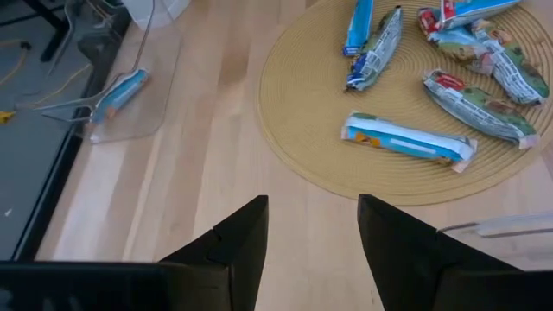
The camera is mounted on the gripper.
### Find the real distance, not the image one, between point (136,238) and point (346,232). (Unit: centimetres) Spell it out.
twenty-six centimetres

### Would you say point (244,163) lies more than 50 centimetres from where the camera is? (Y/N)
N

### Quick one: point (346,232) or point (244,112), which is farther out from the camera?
point (244,112)

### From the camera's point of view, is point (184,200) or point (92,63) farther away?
point (92,63)

